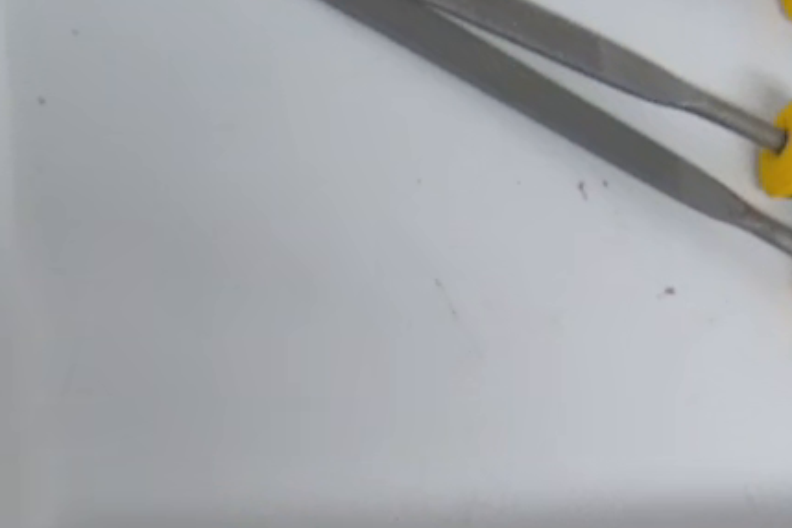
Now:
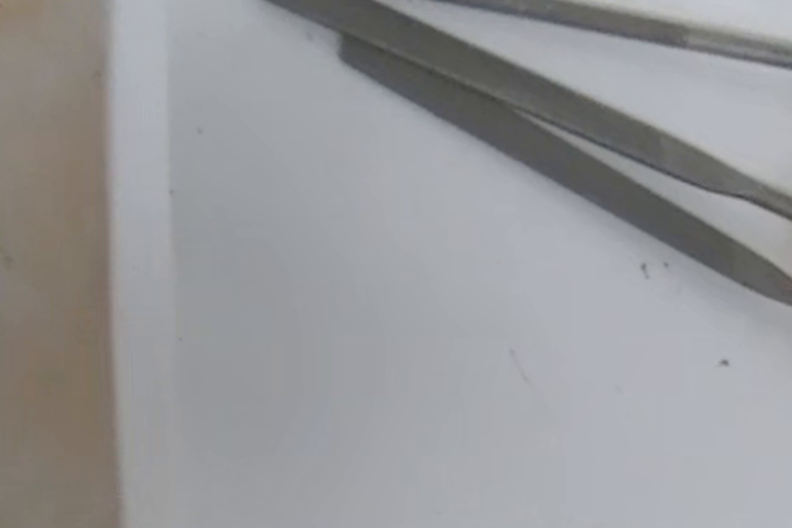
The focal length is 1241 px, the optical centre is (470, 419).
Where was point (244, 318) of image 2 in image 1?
[133, 246]
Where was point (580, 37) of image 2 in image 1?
out of view
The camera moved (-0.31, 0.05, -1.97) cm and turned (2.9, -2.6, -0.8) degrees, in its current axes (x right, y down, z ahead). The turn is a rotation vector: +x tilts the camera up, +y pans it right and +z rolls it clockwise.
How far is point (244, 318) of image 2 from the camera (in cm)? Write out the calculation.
Match in image 1: (133, 246)
Lens distortion: small, but non-square pixels can throw off triangulation
Depth ~ 19.4 cm
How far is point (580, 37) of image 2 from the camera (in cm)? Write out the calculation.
Match in image 1: out of view, so can't triangulate
Depth ~ 22.8 cm
